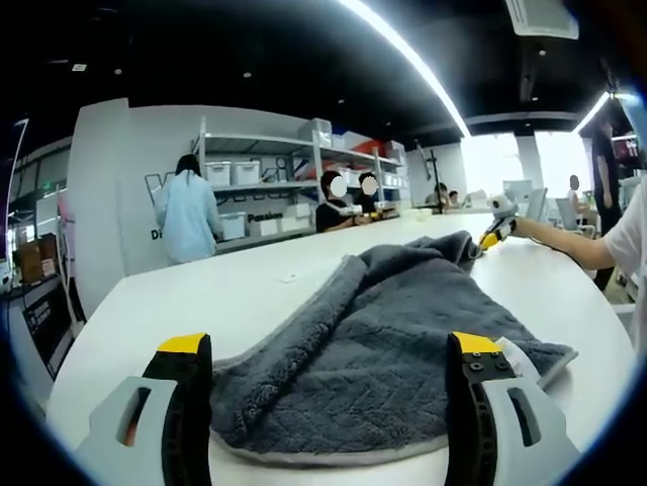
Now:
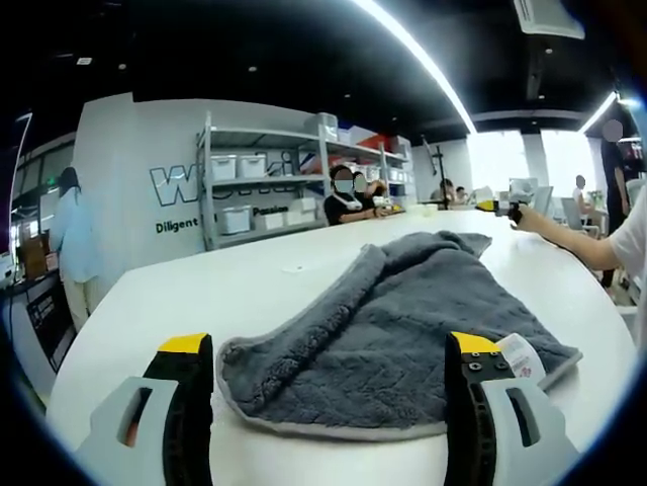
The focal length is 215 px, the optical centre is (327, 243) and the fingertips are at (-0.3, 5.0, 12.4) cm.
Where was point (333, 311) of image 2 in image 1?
[312, 330]
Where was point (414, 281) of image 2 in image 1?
[394, 292]
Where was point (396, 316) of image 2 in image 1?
[376, 328]
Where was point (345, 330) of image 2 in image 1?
[325, 348]
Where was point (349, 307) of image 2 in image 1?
[328, 324]
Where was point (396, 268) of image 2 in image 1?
[375, 279]
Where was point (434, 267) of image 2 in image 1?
[414, 277]
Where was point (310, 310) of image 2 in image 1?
[287, 326]
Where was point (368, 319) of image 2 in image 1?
[348, 334]
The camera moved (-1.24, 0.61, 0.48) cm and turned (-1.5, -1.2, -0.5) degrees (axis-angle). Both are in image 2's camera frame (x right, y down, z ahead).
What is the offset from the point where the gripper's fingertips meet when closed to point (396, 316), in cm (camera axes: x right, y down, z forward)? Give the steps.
Match in image 1: (376, 328)
Lens distortion: too large to triangulate
Depth by eye ≈ 19.2 cm
Right of the camera ≈ 6.7 cm
Down from the camera ≈ 7.0 cm
Offset = (right, down, depth) − fingertips = (6.7, 7.0, 19.2) − (-0.3, 5.0, 12.4) = (7.0, 2.0, 6.8) cm
If I closed now, would that point be between the fingertips? no
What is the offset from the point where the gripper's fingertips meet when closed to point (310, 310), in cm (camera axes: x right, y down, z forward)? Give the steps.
Match in image 1: (287, 326)
Lens distortion: too large to triangulate
Depth by eye ≈ 20.8 cm
Right of the camera ≈ -1.7 cm
Down from the camera ≈ 6.7 cm
Offset = (right, down, depth) − fingertips = (-1.7, 6.7, 20.8) − (-0.3, 5.0, 12.4) = (-1.4, 1.7, 8.4) cm
If I closed now, would that point be between the fingertips? no
